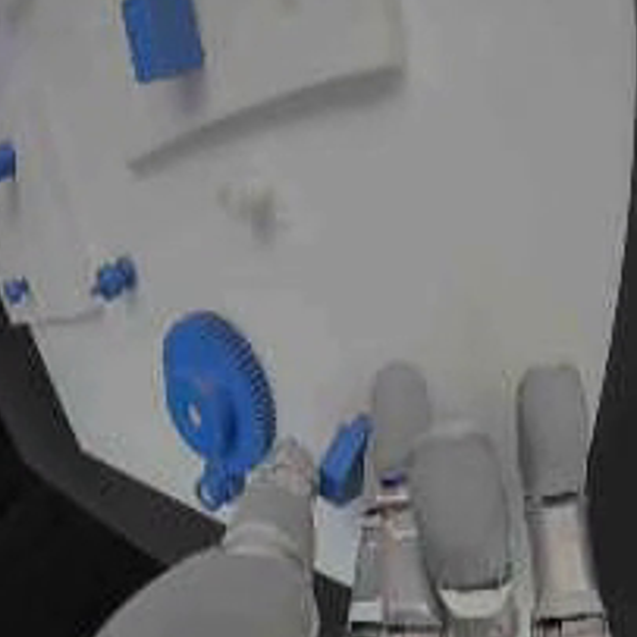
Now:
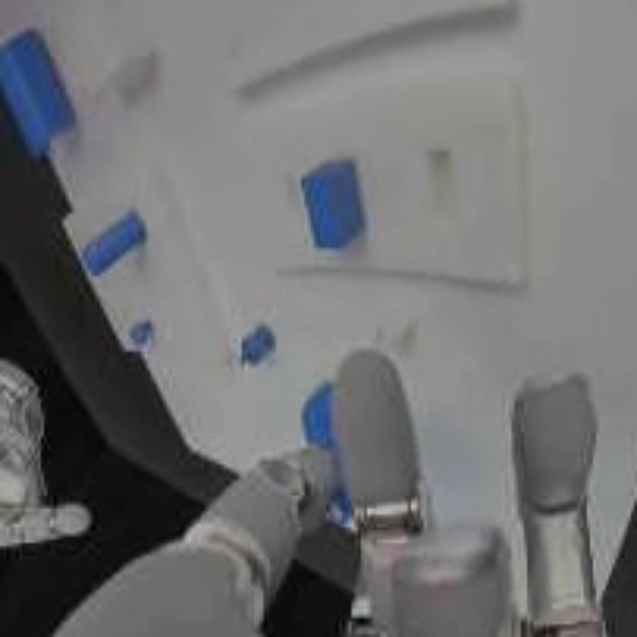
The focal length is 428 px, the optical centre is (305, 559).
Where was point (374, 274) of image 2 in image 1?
[223, 129]
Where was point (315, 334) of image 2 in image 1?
[169, 242]
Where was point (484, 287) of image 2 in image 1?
[349, 96]
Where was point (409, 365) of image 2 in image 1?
[269, 254]
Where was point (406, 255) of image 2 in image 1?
[251, 83]
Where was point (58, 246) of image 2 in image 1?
out of view
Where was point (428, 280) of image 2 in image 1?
[280, 113]
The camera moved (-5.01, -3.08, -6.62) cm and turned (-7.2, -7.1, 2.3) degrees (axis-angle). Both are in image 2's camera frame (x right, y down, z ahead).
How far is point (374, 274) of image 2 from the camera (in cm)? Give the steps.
In image 1: (223, 129)
Lens distortion: too large to triangulate
Estimated depth ~ 17.0 cm
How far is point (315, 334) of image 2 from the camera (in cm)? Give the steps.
In image 1: (169, 242)
Lens distortion: too large to triangulate
Estimated depth ~ 22.0 cm
